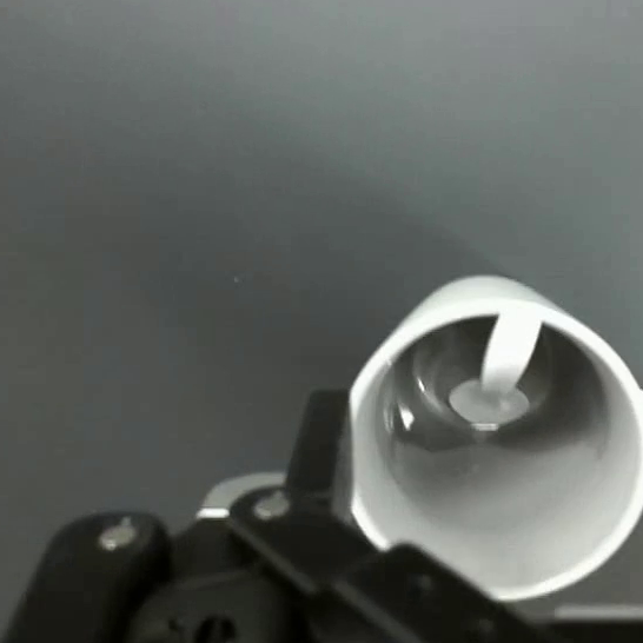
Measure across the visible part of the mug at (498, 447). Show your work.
Physical size ≈ 8.6 cm
Edge pixels: (371, 358), (626, 537)
Apparent size = √((626 − 371)² + (537 − 358)²) = 312 px
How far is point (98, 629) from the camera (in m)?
0.091
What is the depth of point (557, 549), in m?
0.256
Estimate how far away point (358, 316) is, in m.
0.360
